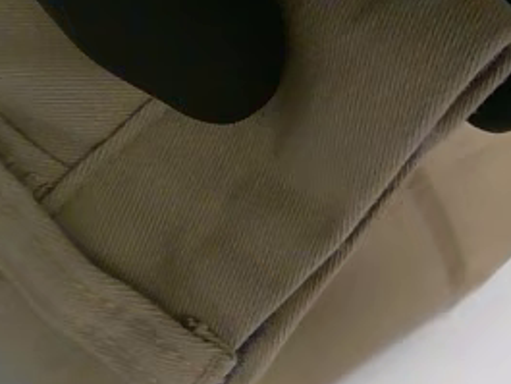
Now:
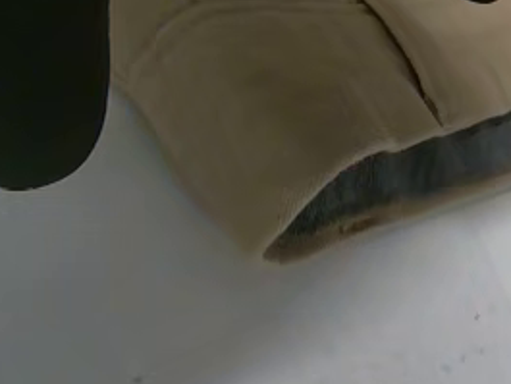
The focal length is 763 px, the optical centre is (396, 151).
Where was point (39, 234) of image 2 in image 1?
out of view
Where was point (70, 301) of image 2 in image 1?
out of view
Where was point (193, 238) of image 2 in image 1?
out of view
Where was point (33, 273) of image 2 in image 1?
out of view
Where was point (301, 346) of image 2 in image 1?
out of view
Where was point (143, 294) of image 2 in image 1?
out of view
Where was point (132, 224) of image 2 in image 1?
out of view
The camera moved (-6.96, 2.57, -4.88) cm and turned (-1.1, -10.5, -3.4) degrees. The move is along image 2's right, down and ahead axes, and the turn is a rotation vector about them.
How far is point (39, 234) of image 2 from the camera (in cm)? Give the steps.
Same point in image 1: out of view, so can't triangulate
Estimated depth ≈ 14.1 cm
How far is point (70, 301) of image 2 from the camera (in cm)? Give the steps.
Same point in image 1: out of view, so can't triangulate
Estimated depth ≈ 13.9 cm
